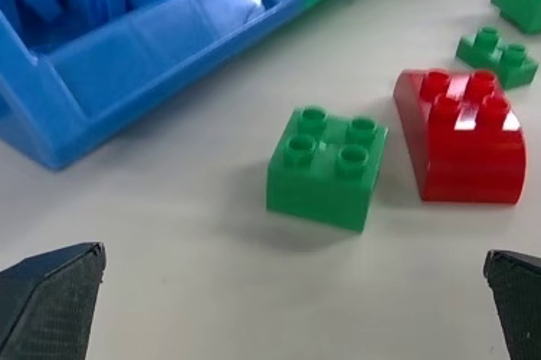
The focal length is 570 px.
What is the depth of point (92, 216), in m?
0.176
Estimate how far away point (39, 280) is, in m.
0.077
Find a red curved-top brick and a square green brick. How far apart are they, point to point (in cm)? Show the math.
Red curved-top brick: pixel (462, 136), depth: about 17.6 cm
Square green brick: pixel (328, 166), depth: about 16.6 cm
Difference in the image plane: about 4.4 cm
Depth difference = 17.6 - 16.6 = 1.0 cm
Straight-line distance = sqrt(difference in the image plane^2 + depth difference^2) = sqrt(4.4^2 + 1.0^2) = 4.5 cm
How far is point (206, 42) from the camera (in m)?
0.180
